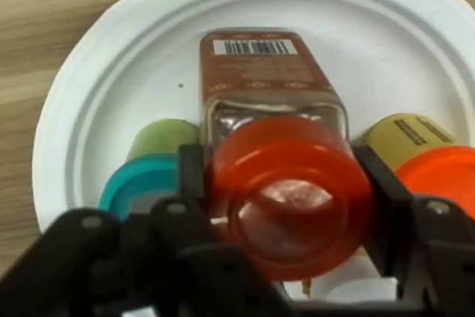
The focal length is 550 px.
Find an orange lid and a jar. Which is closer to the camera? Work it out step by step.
Orange lid: pixel (455, 173), depth ≈ 20.6 cm
Jar: pixel (288, 197), depth ≈ 13.6 cm
Comparison: 13.6 < 20.6
Closer: jar
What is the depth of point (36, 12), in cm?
23.7
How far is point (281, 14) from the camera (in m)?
0.233
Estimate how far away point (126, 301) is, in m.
0.118
